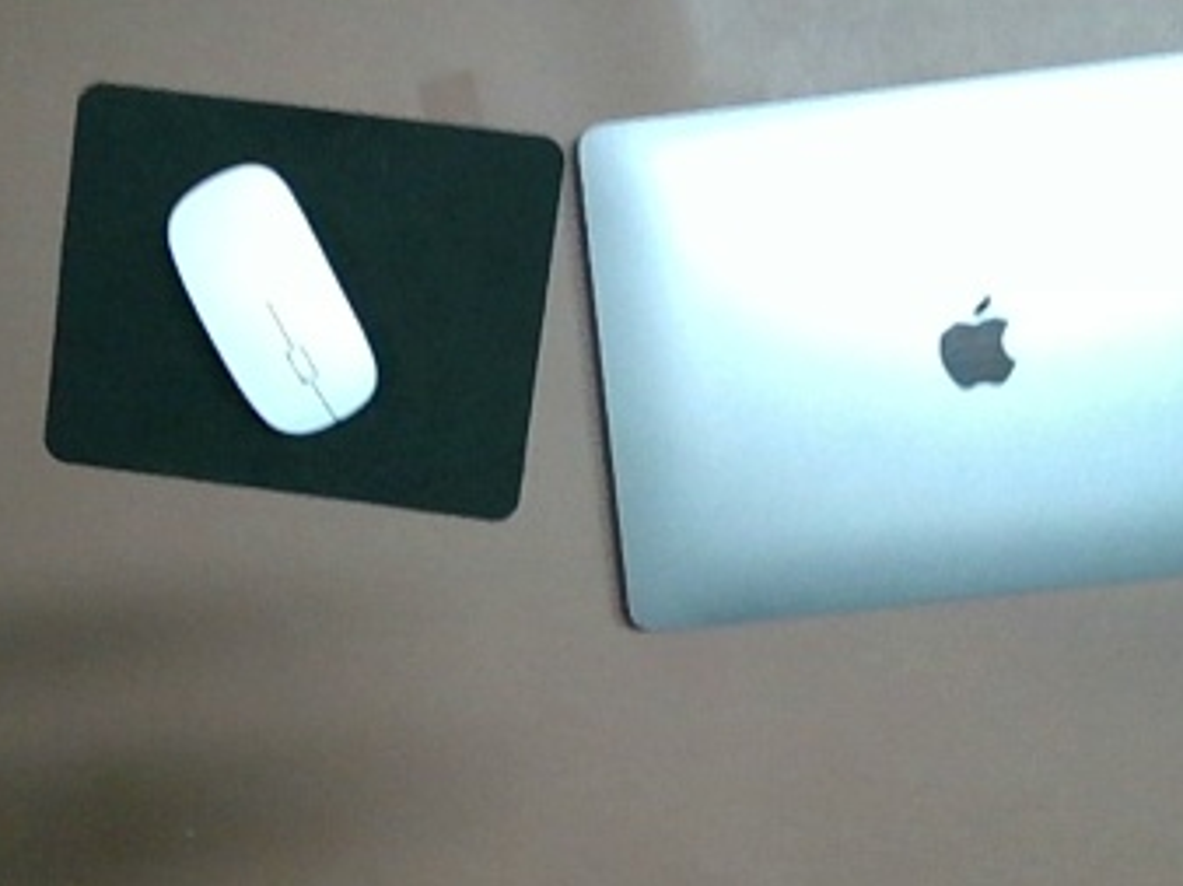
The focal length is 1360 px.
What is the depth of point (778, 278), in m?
0.556
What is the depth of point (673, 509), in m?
0.569
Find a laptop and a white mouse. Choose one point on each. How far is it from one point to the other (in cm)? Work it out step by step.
Laptop: at (978, 337), depth ≈ 55.4 cm
White mouse: at (257, 271), depth ≈ 55.1 cm
Offset in the image plane ≈ 29.6 cm
Depth offset = 55.4 - 55.1 = 0.3 cm
Straight-line distance = sqrt(offset in the image plane^2 + depth offset^2) = sqrt(29.6^2 + 0.3^2) = 29.6 cm
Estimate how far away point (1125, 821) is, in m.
0.576
